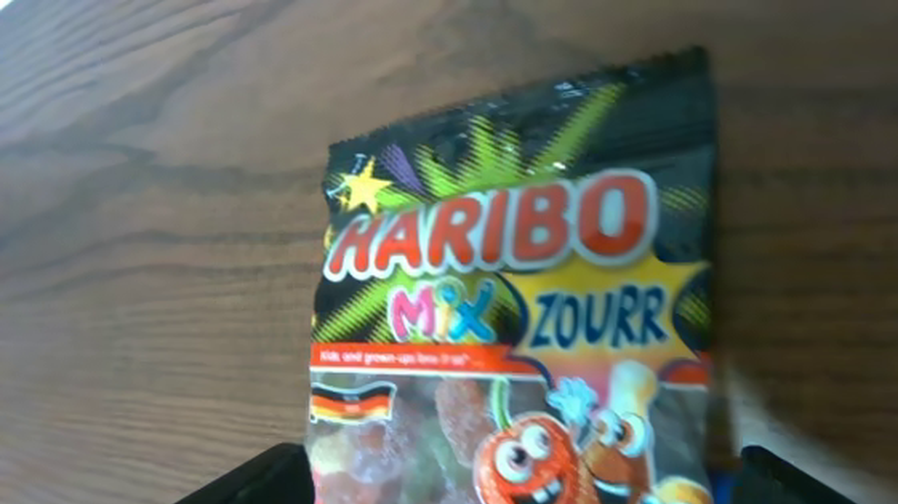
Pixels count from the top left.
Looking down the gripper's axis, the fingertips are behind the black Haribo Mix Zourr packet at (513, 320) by 3.7 cm.
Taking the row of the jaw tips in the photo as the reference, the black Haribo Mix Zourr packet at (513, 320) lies above it.
